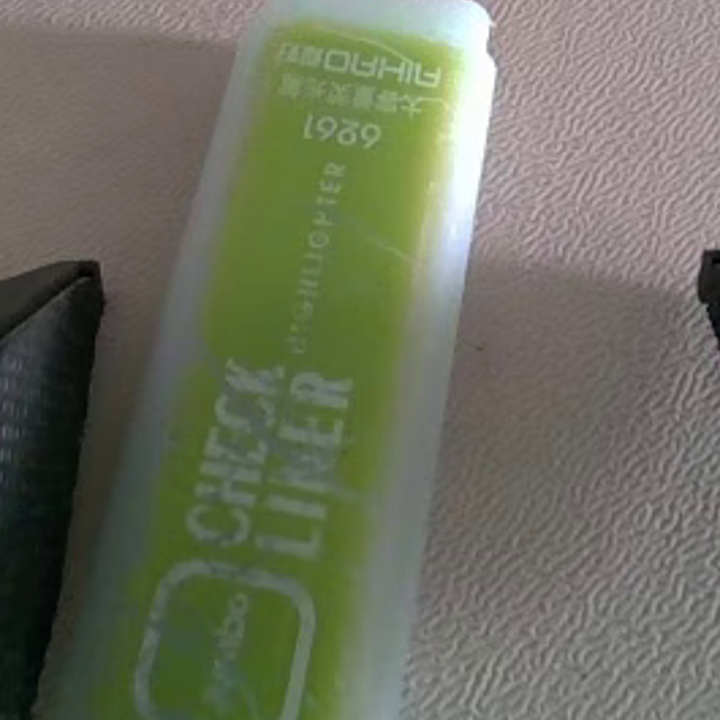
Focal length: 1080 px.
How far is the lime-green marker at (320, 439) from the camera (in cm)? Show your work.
Actual size ≈ 2.3 cm
Endpoints: (137, 411), (435, 457)
Size in the image = √((435 − 137)² + (457 − 411)²) = 302 px
Distance = focal length × actual size / size in the image = 1080 × 2.3 / 302 = 8.2 cm
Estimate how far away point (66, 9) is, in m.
0.118
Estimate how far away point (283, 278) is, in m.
0.085
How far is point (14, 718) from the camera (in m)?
0.077
